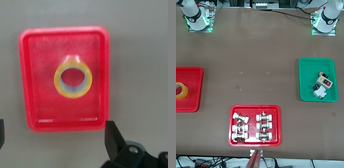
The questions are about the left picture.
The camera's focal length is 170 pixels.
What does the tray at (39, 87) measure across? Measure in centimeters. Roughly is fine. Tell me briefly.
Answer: Side to side, the width of the tray at (39, 87) is about 26 cm.
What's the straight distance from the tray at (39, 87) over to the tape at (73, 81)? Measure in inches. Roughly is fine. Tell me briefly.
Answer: As the crow flies, the tray at (39, 87) to the tape at (73, 81) is 4 in.
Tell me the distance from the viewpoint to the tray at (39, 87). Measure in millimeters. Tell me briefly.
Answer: The depth of the tray at (39, 87) is 558 mm.
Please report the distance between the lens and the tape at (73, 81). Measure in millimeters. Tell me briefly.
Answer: Looking through the camera, the tape at (73, 81) is about 552 mm away.
